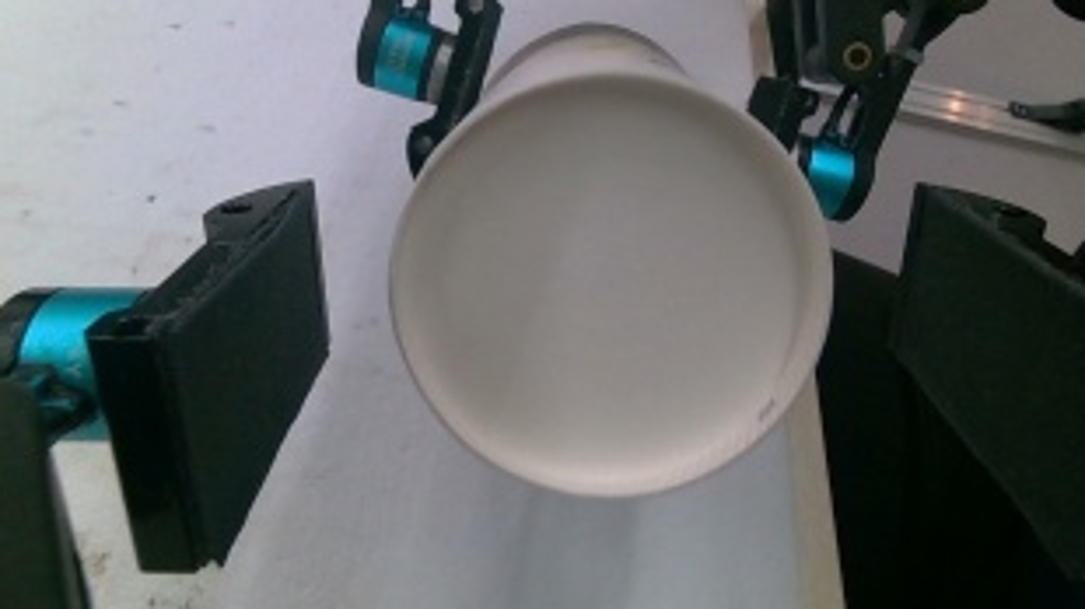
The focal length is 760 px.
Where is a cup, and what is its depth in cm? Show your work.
Position in the image: (614, 288)
Endpoints: (479, 453), (737, 113)
Apparent size = √((737 - 479)² + (453 - 113)²) = 427 px
True size ≈ 4.9 cm
Depth = focal length × true size / apparent size = 760 × 4.9 / 427 = 8.7 cm
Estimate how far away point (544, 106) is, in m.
0.086
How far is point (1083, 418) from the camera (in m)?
0.067
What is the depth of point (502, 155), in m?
0.086
